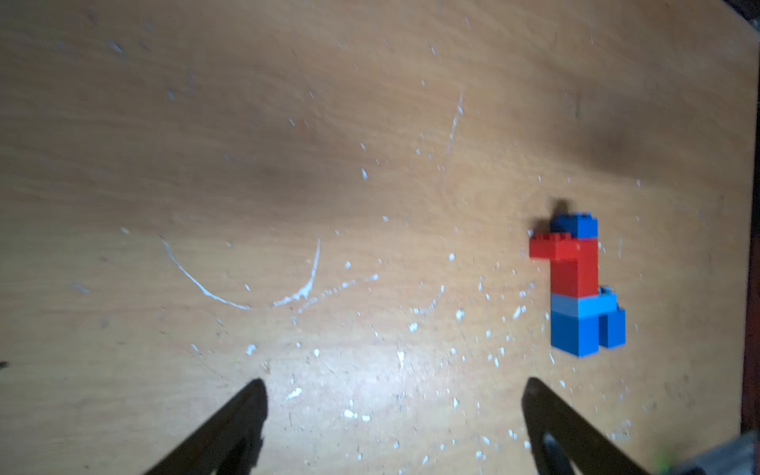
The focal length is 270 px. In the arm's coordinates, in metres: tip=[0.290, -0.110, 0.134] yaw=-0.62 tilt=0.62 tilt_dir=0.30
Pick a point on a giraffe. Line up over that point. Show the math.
Giraffe: pixel (576, 284)
Going straight down, the gripper lands at: (324, 310)
Gap right in the image ≈ 0.252 m
Gap up in the image ≈ 0.009 m
Image right, in the arm's axes = (cos(yaw), sin(yaw)) = (cos(-0.62), sin(-0.62)) = (0.814, -0.581)
Image up, in the arm's axes = (-sin(yaw), cos(yaw)) = (0.581, 0.814)
Move = gap right × image right + gap up × image up = 0.252 × (0.814, -0.581) + 0.009 × (0.581, 0.814) = (0.210, -0.139) m
Target = tip + move = (0.290, -0.110) + (0.210, -0.139) = (0.500, -0.249) m
Distance to move = √(0.210² + (-0.139)²) = 0.252 m
Already lined up (within 0.02 m)? 0.252 ≥ 0.02, so no
